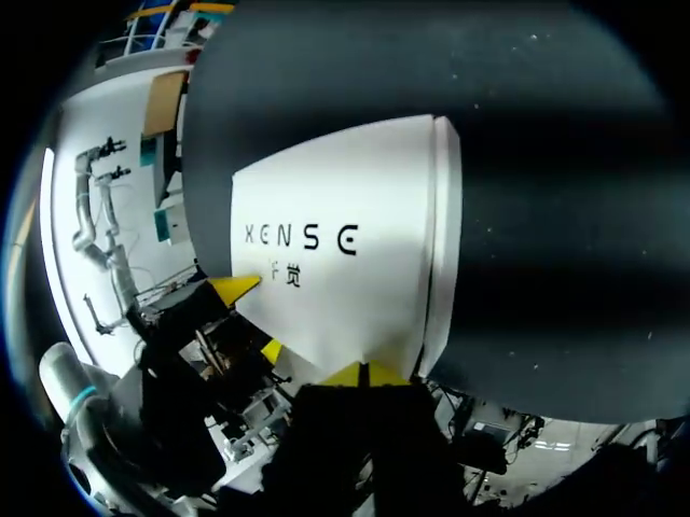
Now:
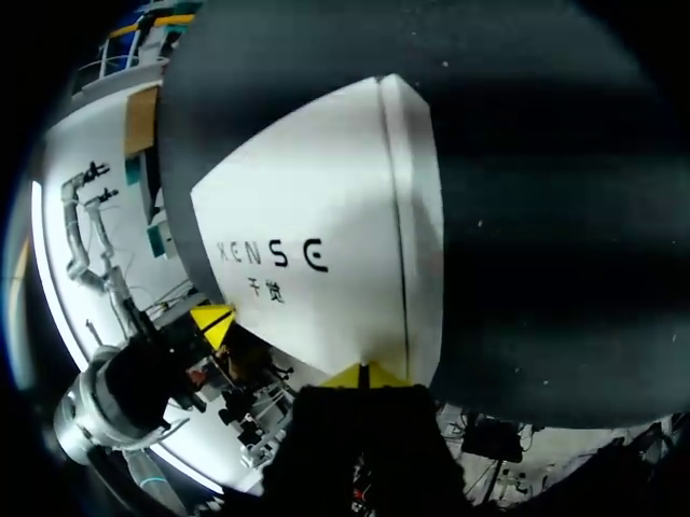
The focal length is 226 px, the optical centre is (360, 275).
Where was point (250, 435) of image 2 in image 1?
[234, 430]
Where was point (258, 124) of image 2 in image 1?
[312, 124]
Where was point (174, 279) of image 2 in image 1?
[176, 265]
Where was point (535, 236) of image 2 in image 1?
[532, 240]
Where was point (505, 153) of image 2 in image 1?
[515, 178]
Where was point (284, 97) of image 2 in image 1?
[341, 105]
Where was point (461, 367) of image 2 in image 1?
[469, 348]
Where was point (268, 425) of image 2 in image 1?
[253, 422]
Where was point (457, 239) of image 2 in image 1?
[475, 238]
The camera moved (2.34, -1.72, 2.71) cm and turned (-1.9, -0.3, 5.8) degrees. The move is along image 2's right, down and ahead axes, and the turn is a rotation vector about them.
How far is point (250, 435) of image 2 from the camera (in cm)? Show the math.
Same point in image 1: (234, 430)
Lens distortion: too large to triangulate
Estimated depth ≈ 277.3 cm
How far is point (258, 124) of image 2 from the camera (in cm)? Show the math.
Same point in image 1: (312, 124)
Lens distortion: too large to triangulate
Estimated depth ≈ 13.1 cm
